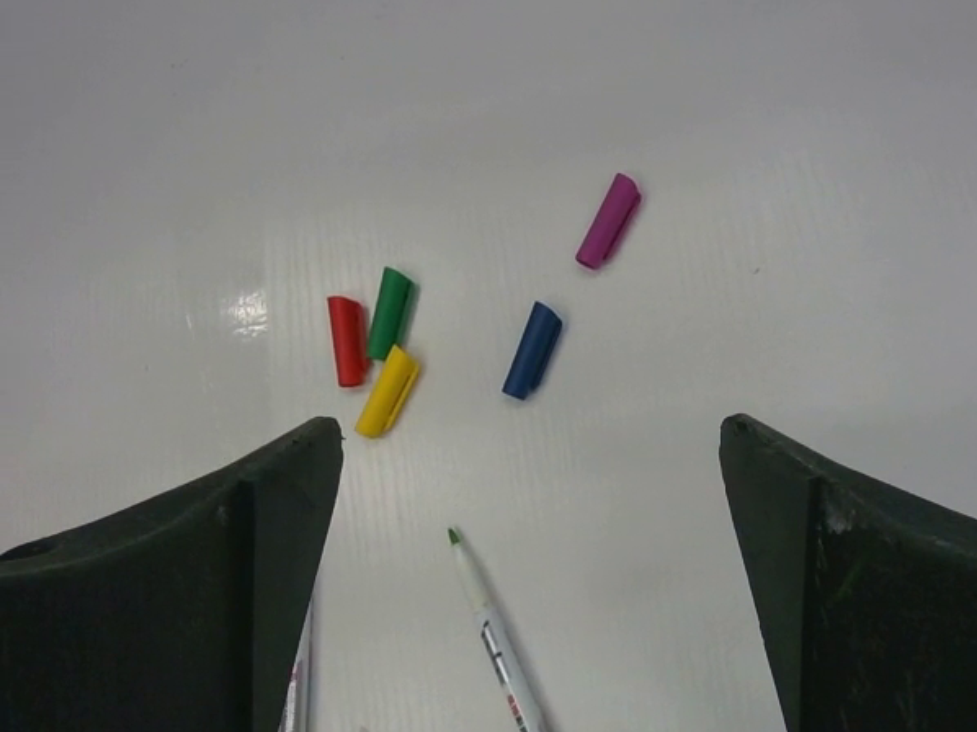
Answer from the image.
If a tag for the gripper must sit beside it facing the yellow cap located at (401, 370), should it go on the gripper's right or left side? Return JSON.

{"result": "left"}

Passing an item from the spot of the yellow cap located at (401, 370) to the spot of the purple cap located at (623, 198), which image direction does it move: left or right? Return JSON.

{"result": "right"}

